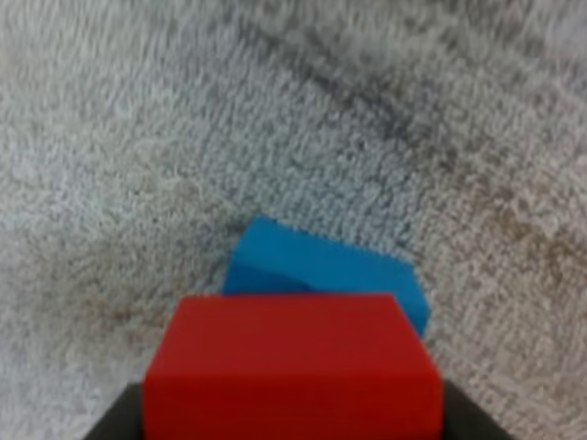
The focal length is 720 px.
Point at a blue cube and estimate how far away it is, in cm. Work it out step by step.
Position in the image: (323, 272)
Endpoints: (232, 253), (424, 293)
Apparent size = sqrt((424 - 232)^2 + (293 - 253)^2) = 196 px
True size ≈ 4.2 cm
Distance = focal length * true size / apparent size = 720 * 4.2 / 196 = 15.4 cm
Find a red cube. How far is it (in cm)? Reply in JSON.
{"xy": [294, 421], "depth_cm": 10.2}
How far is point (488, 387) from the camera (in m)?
0.185
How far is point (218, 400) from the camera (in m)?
0.102
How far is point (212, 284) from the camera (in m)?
0.189
